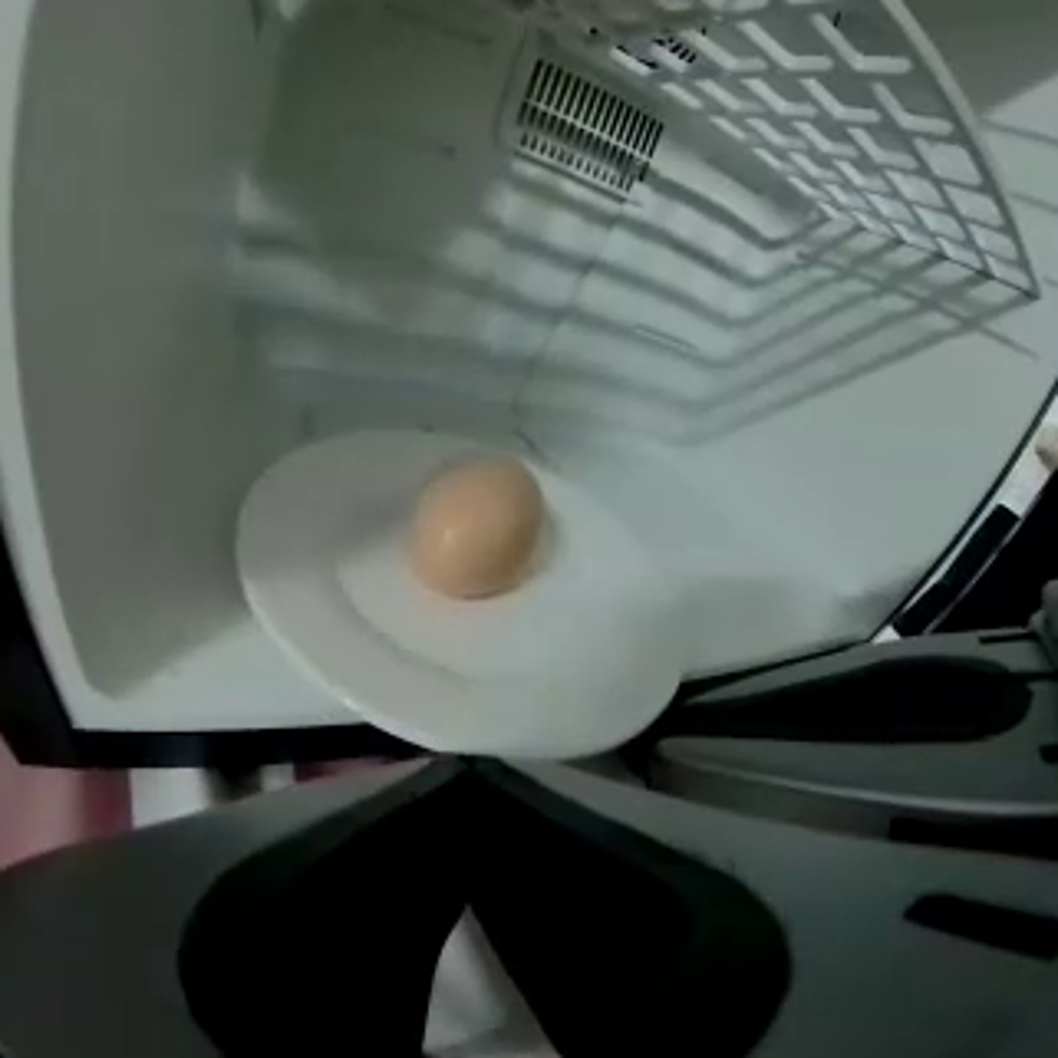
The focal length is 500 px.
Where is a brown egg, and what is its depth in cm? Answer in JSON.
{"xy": [469, 532], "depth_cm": 14.2}
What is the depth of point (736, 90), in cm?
15.6
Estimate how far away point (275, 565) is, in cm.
13.6
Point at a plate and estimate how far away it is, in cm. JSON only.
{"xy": [515, 660], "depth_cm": 14.3}
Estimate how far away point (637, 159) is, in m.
0.240
